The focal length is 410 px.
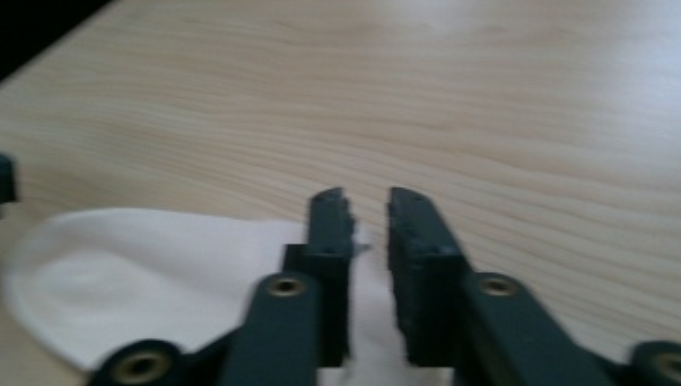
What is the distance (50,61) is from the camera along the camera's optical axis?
0.440 metres

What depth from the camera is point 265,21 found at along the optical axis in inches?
14.15

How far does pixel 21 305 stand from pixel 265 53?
0.229 metres

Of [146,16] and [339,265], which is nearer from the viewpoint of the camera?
[339,265]

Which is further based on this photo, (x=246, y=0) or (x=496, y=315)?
(x=246, y=0)

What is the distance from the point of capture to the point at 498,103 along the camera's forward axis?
220 mm

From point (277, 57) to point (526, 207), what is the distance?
0.217 meters

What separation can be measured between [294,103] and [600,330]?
0.671ft

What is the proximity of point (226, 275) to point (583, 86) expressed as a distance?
201 mm

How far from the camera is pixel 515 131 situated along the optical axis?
8.02 inches

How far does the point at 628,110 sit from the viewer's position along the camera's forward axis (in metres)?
0.194

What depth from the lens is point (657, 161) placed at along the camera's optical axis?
0.567ft

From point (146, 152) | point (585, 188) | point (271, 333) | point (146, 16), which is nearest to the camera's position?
point (271, 333)

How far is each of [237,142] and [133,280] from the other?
101 millimetres

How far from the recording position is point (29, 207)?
0.892ft

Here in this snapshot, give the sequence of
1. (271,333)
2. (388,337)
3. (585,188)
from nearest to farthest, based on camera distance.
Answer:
(271,333)
(388,337)
(585,188)

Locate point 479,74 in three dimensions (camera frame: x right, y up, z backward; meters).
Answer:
(0.080, 0.068, -0.239)

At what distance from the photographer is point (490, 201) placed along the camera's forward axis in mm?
182

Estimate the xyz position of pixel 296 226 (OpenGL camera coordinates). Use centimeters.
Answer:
(-2.1, -1.6, -19.6)

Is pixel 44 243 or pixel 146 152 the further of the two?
pixel 146 152

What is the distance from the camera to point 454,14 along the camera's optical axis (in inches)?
11.29

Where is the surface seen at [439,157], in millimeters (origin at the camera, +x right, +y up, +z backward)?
(49, 17, -206)
